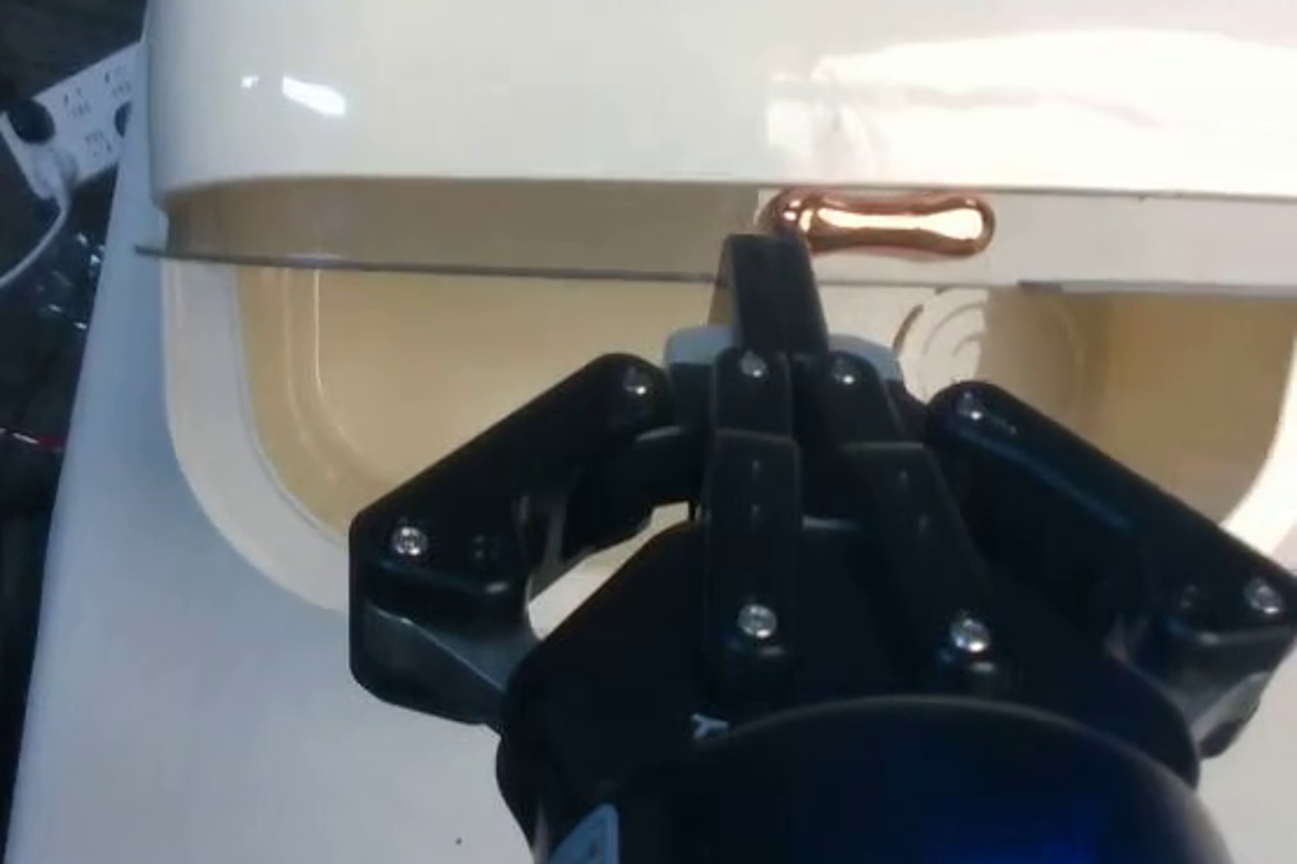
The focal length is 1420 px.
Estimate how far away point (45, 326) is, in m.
1.32
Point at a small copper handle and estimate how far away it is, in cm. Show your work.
Position in the image: (883, 225)
Endpoints: (761, 221), (993, 225)
Size in pixels = √((993 - 761)² + (225 - 221)²) = 232 px
Actual size ≈ 4.5 cm
Distance from the camera = focal length · actual size / size in pixels = 1420 · 4.5 / 232 = 27.5 cm
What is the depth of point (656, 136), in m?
0.28
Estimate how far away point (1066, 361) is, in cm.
53.9
